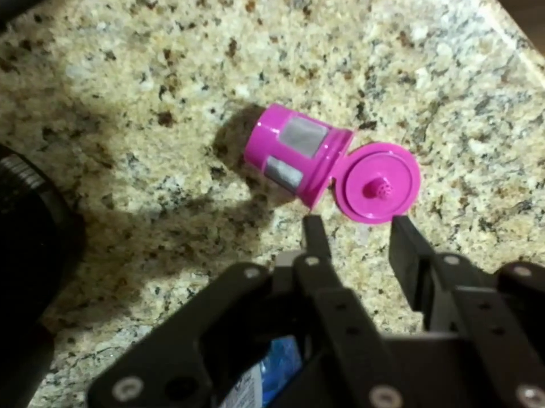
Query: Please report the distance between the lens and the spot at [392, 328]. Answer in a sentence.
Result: Judging by eye, the spot at [392, 328] is 29.0 centimetres from the camera.
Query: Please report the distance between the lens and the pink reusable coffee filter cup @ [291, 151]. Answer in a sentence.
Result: Judging by eye, the pink reusable coffee filter cup @ [291, 151] is 20.0 centimetres from the camera.
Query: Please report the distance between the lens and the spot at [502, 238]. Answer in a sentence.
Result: Judging by eye, the spot at [502, 238] is 26.6 centimetres from the camera.
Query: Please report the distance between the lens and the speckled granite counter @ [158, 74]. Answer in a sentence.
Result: Judging by eye, the speckled granite counter @ [158, 74] is 22.5 centimetres from the camera.
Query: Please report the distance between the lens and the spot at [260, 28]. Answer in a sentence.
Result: Judging by eye, the spot at [260, 28] is 21.8 centimetres from the camera.
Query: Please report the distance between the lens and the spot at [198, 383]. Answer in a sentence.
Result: Judging by eye, the spot at [198, 383] is 8.4 centimetres from the camera.
